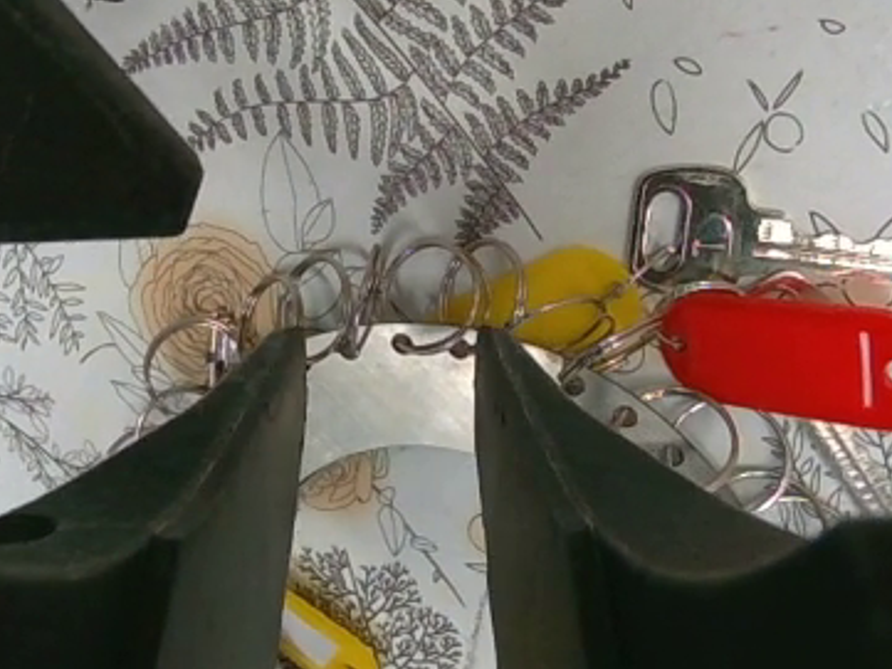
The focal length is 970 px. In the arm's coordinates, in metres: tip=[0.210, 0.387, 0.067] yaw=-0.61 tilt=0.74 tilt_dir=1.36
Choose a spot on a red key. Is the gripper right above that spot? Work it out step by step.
Red key: at (848, 364)
Where the gripper would land: (475, 273)
Gap right in the image ≈ 0.068 m
Gap up in the image ≈ -0.006 m
Image right, in the arm's axes = (cos(yaw), sin(yaw)) = (cos(-0.61), sin(-0.61)) = (0.820, -0.573)
Image up, in the arm's axes = (-sin(yaw), cos(yaw)) = (0.573, 0.820)
Move = gap right * image right + gap up * image up = 0.068 * (0.820, -0.573) + (-0.006) * (0.573, 0.820) = (0.052, -0.044) m
Target = tip + move = (0.210, 0.387) + (0.052, -0.044) = (0.262, 0.343) m
Distance to move = sqrt(0.052^2 + (-0.044)^2) = 0.068 m
Lined up (within 0.02 m)? 0.068 >= 0.02, so no
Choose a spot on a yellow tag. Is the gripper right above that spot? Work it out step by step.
Yellow tag: at (569, 275)
Where the gripper would land: (475, 273)
Gap right in the image ≈ 0.019 m
Gap up in the image ≈ 0.001 m
Image right, in the arm's axes = (cos(yaw), sin(yaw)) = (cos(-0.61), sin(-0.61)) = (0.820, -0.573)
Image up, in the arm's axes = (-sin(yaw), cos(yaw)) = (0.573, 0.820)
Move = gap right * image right + gap up * image up = 0.019 * (0.820, -0.573) + 0.001 * (0.573, 0.820) = (0.016, -0.010) m
Target = tip + move = (0.210, 0.387) + (0.016, -0.010) = (0.226, 0.377) m
Distance to move = sqrt(0.016^2 + (-0.010)^2) = 0.019 m
Lined up (within 0.02 m)? 0.019 < 0.02, so yes
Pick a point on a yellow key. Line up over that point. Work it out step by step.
Yellow key: at (315, 640)
Where the gripper would land: (475, 273)
Gap right in the image ≈ -0.038 m
Gap up in the image ≈ -0.094 m
Image right, in the arm's axes = (cos(yaw), sin(yaw)) = (cos(-0.61), sin(-0.61)) = (0.820, -0.573)
Image up, in the arm's axes = (-sin(yaw), cos(yaw)) = (0.573, 0.820)
Move = gap right * image right + gap up * image up = -0.038 * (0.820, -0.573) + (-0.094) * (0.573, 0.820) = (-0.085, -0.055) m
Target = tip + move = (0.210, 0.387) + (-0.085, -0.055) = (0.125, 0.332) m
Distance to move = sqrt((-0.085)^2 + (-0.055)^2) = 0.101 m
Already lined up (within 0.02 m)? 0.101 >= 0.02, so no
